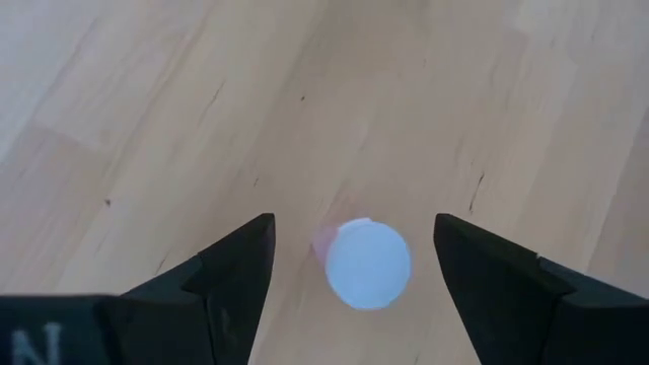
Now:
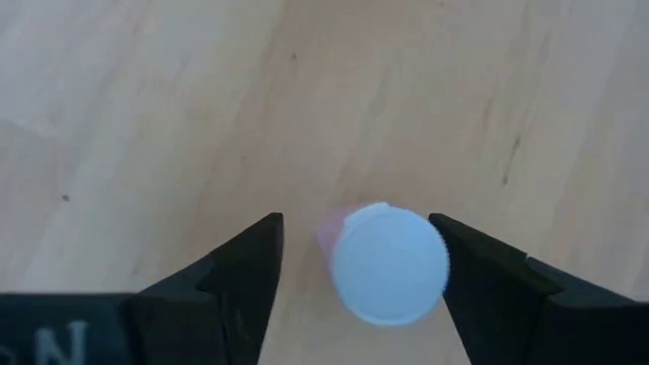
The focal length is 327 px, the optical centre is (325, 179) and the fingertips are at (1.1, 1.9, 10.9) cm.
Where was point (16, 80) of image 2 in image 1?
[78, 102]
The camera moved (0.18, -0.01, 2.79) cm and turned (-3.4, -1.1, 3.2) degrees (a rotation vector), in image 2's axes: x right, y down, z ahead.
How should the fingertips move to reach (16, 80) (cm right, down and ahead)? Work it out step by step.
Match in image 1: (78, 102)
Lens distortion: small
With the camera's turn undone = (78, 102) rotated by (3.4, 1.1, -3.2) degrees = (80, 96)
Shift in x = 80 - 16 = 64 px
Pixels from centre = 80 - 325 = -245 px
Depth = (focal length · move right - pixels from centre · move ahead) / shift = (327 · 0.18 - (-245) · 2.79) / 64 = (58.86 - (-683.55)) / 64 = 742.41 / 64 = 11.6 cm
Right of the camera = (x - centre x) · depth / focal length = (16 - 325) · 11.6 / 327 = -11.0 cm
Down from the camera = (y - centre y) · depth / focal length = (80 - 179) · 11.6 / 327 = -3.5 cm
From the fingertips = (right, down, depth) - fingertips = (-11.0, -3.5, 11.6) - (1.1, 1.9, 10.9) = (-12.1, -5.4, 0.7) cm
If I closed now, would that point be between the fingertips? no
